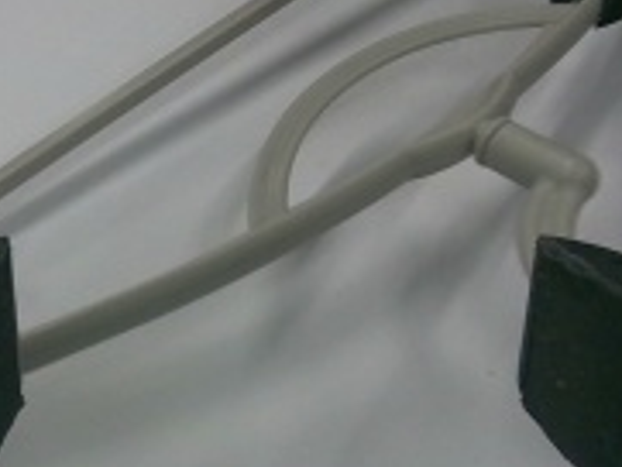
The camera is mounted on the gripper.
[request] The surface at (596, 15) or the surface at (80, 1), which one's closer?
[reply] the surface at (596, 15)
[request] I need to know: is the surface at (225, 90) nearer the camera than the surface at (438, 310) is? (Y/N)
[reply] N
[request] Which one is closer to the lens, the surface at (613, 49) or the surface at (25, 300), in this image?
[reply] the surface at (25, 300)
[request] Is the camera more than 40 cm away from the surface at (355, 430)? (Y/N)
[reply] N
[request] In three-dimensional space, how far apart are the surface at (355, 430) and the surface at (438, 310), in centimetres?
[reply] approx. 4.3 cm
